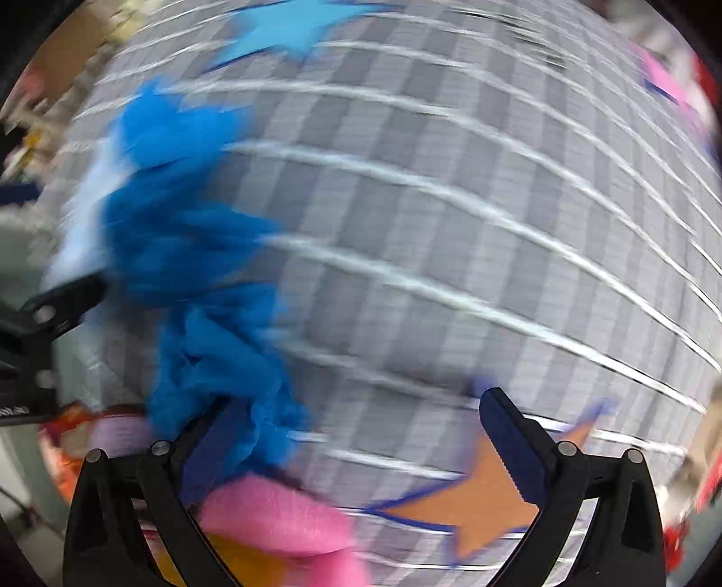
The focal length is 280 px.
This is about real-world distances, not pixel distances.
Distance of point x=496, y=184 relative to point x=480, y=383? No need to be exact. 4 inches
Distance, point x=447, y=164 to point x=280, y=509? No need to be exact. 7 inches
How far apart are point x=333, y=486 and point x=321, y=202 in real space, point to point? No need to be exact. 6 inches
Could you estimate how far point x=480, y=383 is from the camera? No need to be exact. 5 inches
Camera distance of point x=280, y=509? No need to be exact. 4 inches
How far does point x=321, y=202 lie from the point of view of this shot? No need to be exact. 5 inches
